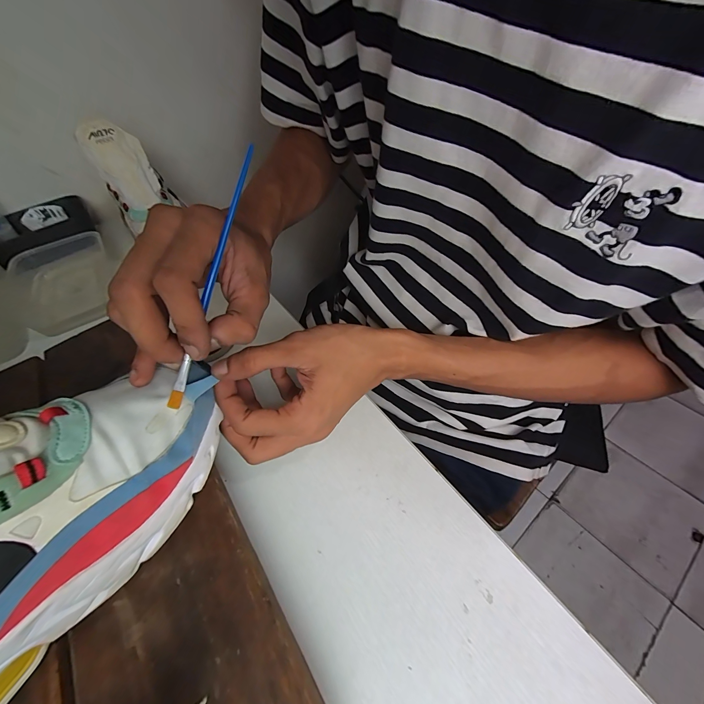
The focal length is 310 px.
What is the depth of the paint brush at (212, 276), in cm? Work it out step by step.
Edge pixels: (253, 146), (173, 409)
Real size across the view ~ 16.6 cm
Size in pixels = sqrt((253 - 173)**2 + (409 - 146)**2) = 275 px
Depth = focal length * real size / size in pixels = 310 * 16.6 / 275 = 18.7 cm
